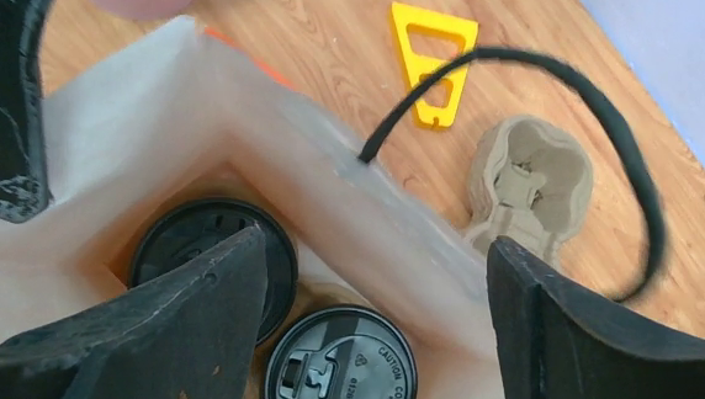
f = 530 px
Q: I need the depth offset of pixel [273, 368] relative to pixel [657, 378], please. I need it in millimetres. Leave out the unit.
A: 243
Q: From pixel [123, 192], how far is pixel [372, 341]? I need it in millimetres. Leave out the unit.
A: 162
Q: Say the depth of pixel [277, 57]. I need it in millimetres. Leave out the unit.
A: 485
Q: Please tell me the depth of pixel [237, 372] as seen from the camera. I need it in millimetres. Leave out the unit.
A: 127
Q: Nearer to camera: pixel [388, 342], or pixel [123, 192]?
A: pixel [123, 192]
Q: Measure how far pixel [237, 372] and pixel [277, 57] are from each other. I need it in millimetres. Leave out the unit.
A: 399
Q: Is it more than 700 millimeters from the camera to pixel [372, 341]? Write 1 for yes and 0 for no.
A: 0
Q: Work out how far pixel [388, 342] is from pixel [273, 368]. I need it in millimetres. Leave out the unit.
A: 67
